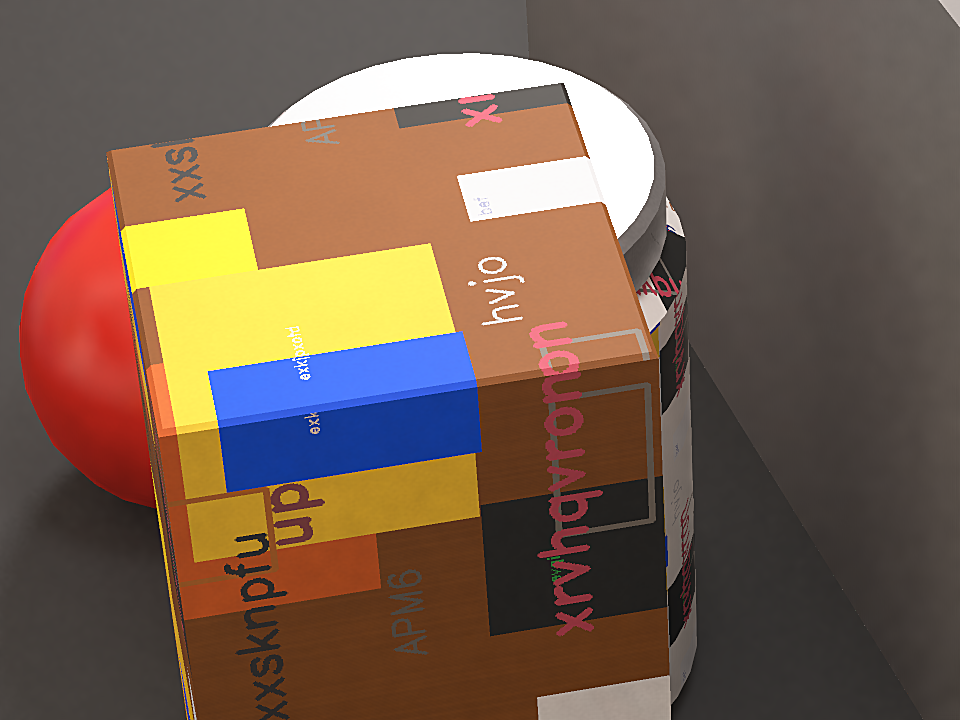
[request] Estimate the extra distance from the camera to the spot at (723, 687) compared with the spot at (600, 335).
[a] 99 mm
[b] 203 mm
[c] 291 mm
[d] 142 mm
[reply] [b]
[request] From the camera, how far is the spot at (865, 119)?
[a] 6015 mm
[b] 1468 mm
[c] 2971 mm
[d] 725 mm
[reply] [d]
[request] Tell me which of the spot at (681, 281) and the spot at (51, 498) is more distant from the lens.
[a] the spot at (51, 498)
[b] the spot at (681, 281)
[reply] [a]
